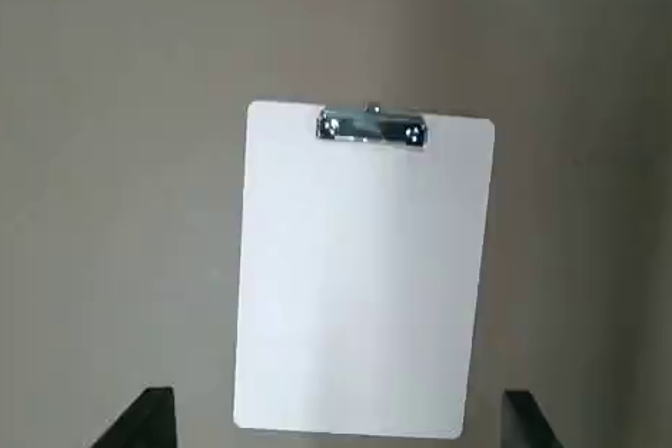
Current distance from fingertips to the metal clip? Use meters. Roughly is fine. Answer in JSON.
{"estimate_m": 0.36}
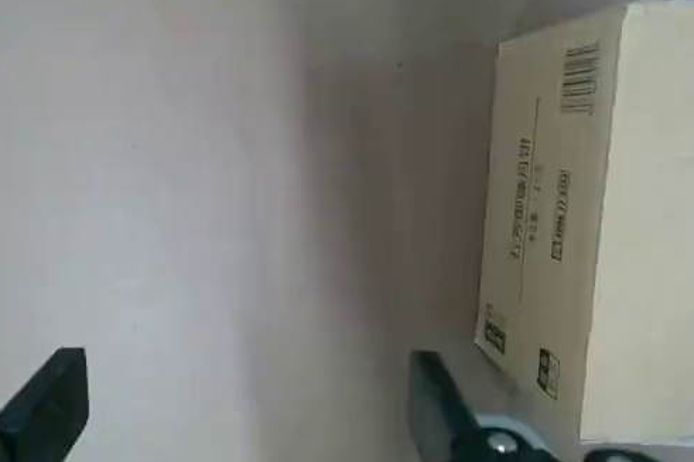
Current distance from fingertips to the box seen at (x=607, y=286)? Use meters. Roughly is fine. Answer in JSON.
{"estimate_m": 0.37}
